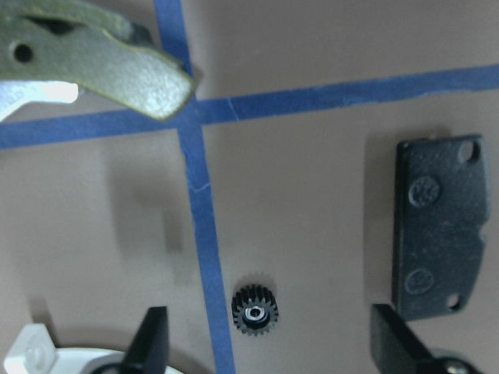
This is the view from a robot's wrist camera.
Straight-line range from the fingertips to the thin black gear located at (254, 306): 0.02 metres.
